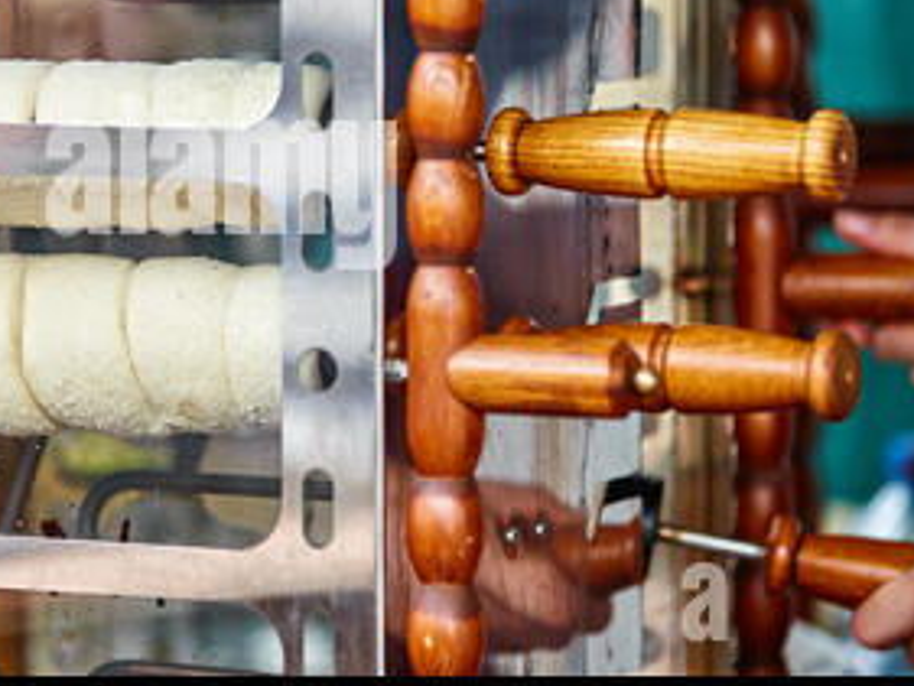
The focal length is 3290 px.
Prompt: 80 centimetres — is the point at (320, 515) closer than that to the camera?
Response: Nope.

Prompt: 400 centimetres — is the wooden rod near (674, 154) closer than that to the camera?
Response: Yep.

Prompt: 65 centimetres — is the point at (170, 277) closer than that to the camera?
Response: Nope.

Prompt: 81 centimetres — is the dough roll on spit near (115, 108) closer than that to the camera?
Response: Nope.

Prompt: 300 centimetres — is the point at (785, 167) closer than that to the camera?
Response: Yep.

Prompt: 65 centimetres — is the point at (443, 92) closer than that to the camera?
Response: Nope.

